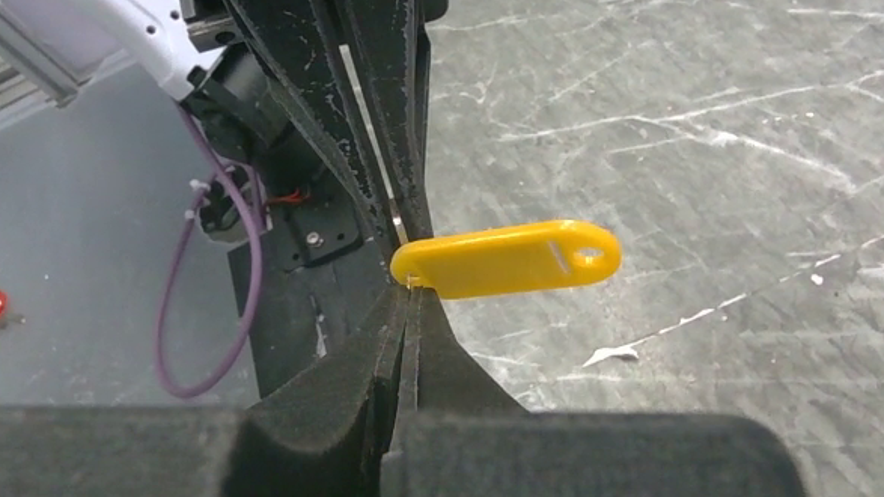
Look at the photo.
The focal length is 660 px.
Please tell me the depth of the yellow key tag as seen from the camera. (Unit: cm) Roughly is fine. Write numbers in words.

Thirteen centimetres.

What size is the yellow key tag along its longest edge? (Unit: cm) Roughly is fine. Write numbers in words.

Five centimetres.

